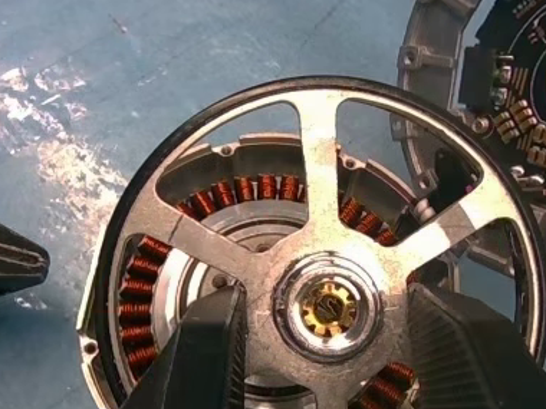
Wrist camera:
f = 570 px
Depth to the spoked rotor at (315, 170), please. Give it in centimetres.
10.3 centimetres
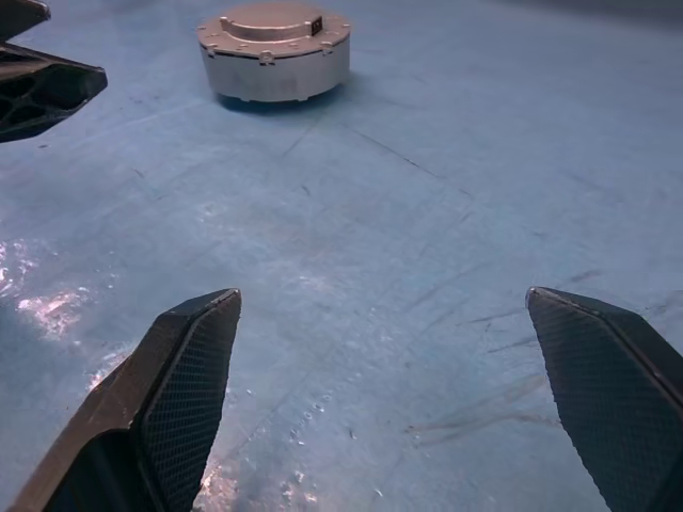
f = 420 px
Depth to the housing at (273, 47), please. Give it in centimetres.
24.6 centimetres
